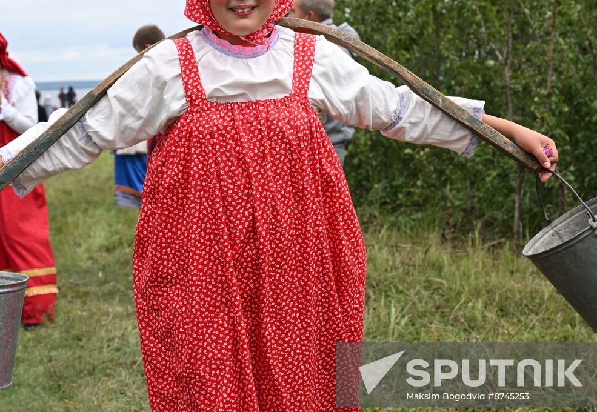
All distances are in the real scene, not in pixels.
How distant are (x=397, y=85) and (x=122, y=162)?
129 inches

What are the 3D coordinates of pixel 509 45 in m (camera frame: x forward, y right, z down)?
(5.56, 1.38, -1.05)

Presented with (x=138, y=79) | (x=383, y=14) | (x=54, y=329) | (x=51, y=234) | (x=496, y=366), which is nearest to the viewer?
(x=138, y=79)

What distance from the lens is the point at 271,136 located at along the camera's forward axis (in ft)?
7.98

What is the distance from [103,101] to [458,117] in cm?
107

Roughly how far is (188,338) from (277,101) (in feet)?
2.36

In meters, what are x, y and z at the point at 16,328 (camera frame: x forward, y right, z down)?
(2.55, -0.83, 0.36)

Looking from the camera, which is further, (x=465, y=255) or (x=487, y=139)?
(x=465, y=255)

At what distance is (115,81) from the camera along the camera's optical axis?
2.49 meters

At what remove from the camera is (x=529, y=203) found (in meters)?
5.92

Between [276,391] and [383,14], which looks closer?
[276,391]

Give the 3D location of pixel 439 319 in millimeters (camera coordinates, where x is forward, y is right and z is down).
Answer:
(4547, 743, 600)

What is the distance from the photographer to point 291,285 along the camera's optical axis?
8.19ft

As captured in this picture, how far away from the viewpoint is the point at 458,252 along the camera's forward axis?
18.5 feet

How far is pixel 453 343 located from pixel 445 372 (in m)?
0.26

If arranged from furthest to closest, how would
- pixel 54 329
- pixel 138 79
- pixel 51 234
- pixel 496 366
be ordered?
pixel 51 234, pixel 54 329, pixel 496 366, pixel 138 79

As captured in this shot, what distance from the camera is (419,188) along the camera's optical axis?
21.2ft

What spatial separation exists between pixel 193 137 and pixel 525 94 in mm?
3974

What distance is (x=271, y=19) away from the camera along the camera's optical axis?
2.53 m

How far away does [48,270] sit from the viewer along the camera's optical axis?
5.56 meters

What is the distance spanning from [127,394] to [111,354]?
591 mm

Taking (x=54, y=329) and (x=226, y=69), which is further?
(x=54, y=329)

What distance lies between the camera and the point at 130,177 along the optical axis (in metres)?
8.76
